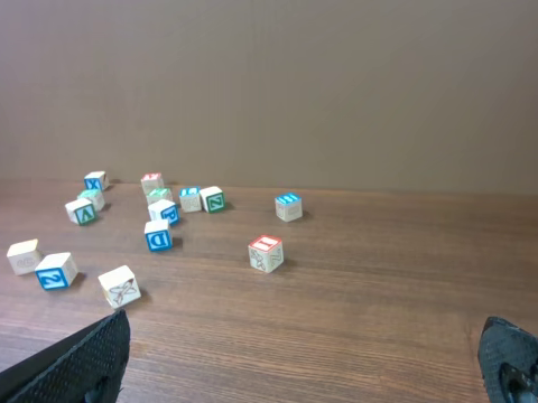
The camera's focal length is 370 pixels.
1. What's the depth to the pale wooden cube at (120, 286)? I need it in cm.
About 37.6 centimetres from the camera.
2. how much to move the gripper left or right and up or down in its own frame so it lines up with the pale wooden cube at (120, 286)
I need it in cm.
It's 19.3 centimetres left and 16.6 centimetres down in the gripper's frame.
